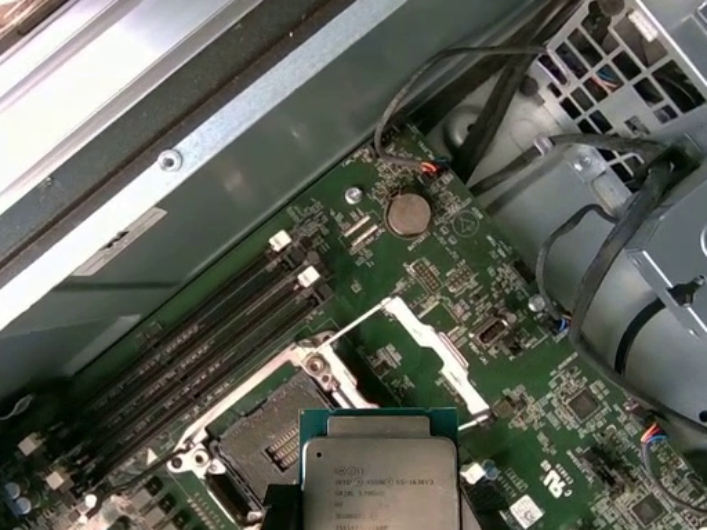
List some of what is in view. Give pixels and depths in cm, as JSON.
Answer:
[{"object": "cpu cover", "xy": [446, 359], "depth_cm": 25.9}]

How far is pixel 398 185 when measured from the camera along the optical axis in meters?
0.261

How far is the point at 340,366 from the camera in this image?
250mm

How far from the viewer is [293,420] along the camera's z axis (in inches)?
10.06

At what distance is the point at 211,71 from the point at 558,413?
8.80 inches

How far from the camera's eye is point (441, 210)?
261mm

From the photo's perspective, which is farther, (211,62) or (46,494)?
(46,494)

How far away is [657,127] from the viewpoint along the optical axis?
0.712ft

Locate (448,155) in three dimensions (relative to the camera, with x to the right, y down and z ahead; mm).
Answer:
(48, -55, 277)

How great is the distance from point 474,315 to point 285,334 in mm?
90

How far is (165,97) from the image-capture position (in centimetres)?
11.1

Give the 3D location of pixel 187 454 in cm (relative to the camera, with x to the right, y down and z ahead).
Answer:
(-7.9, 9.0, 25.5)

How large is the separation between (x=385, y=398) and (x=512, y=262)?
88 millimetres

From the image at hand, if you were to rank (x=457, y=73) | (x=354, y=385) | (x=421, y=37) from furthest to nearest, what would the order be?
1. (x=457, y=73)
2. (x=354, y=385)
3. (x=421, y=37)

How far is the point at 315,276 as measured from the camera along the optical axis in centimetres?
24.3

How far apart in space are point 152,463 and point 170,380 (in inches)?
1.62

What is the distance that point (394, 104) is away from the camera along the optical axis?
0.222 meters

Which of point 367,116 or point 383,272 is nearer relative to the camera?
point 367,116
